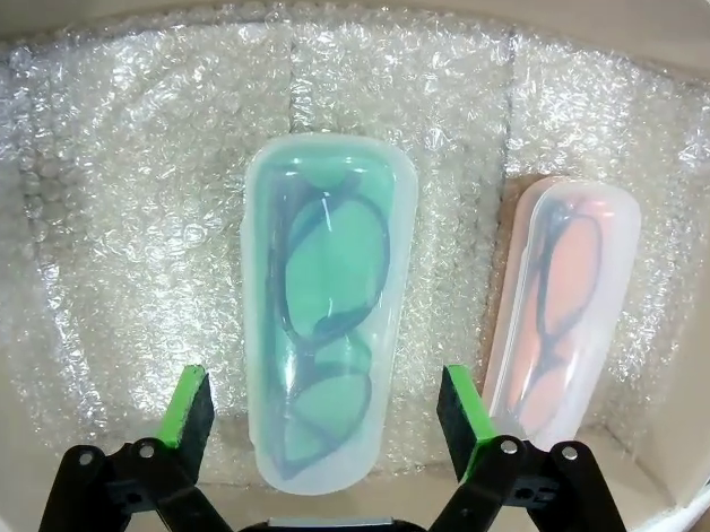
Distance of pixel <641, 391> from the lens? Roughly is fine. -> About 0.21m.
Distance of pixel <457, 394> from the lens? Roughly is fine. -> About 0.12m.
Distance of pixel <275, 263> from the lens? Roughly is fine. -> About 0.15m.
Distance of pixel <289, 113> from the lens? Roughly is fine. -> About 0.15m.
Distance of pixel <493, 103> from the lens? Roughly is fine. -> About 0.15m.
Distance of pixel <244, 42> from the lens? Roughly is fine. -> About 0.13m.
